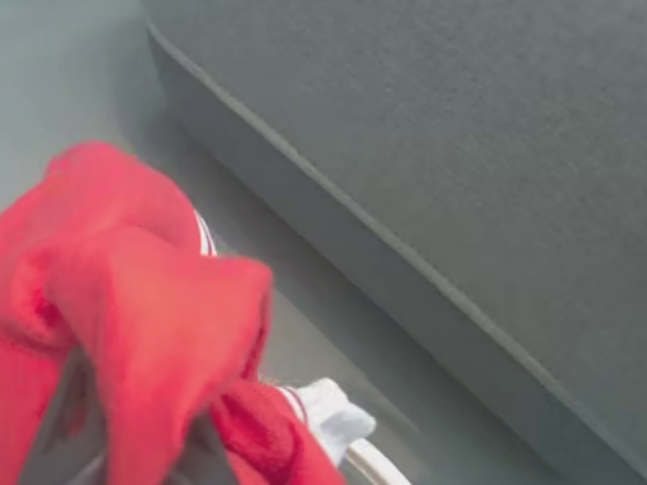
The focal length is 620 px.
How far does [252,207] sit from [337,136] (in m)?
0.177

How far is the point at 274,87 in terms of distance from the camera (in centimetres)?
43.5

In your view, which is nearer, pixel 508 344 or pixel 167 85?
pixel 508 344

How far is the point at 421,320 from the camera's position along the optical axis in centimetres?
46.2

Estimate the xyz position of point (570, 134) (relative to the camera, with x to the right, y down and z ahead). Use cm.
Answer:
(11.5, -5.1, 35.0)

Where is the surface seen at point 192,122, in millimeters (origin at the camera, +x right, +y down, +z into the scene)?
(-108, -101, 523)

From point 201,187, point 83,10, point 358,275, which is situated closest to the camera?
point 358,275

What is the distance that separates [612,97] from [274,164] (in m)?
0.214

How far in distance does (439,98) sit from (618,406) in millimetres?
199

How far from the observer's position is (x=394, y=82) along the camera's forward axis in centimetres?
38.7

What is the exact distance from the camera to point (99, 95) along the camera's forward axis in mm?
591

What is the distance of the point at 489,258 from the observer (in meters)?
0.400

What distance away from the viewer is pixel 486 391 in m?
0.462

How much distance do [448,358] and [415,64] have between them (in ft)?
0.671

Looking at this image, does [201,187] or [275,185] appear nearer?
[275,185]

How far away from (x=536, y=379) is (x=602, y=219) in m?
0.113

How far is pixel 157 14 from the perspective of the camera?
474 millimetres

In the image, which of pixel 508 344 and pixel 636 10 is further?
pixel 508 344

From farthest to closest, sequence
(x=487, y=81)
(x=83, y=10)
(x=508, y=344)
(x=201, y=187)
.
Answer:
(x=83, y=10) → (x=201, y=187) → (x=508, y=344) → (x=487, y=81)

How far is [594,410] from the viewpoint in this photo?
1.320ft

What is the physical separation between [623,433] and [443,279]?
0.431ft

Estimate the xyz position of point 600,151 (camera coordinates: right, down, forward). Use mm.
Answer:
(127, -42, 346)

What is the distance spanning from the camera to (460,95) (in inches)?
14.58
